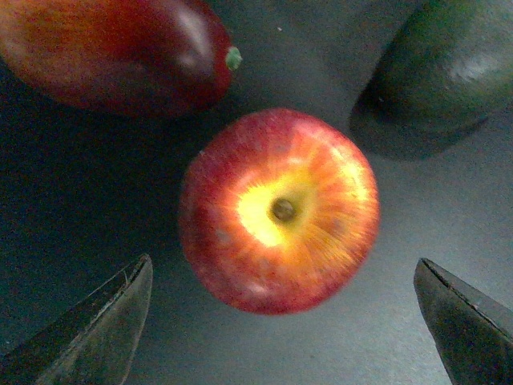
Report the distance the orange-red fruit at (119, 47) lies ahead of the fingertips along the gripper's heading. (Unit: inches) 2.0
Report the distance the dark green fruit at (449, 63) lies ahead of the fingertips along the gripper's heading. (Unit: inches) 2.1
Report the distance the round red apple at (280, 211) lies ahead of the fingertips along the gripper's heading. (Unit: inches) 0.6
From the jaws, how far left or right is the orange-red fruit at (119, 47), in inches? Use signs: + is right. -2.3
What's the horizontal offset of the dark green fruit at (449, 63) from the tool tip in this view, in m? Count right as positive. 0.064
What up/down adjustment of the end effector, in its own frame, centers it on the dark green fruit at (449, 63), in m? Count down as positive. -0.053
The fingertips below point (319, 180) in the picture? yes
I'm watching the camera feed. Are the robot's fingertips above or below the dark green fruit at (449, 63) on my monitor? below
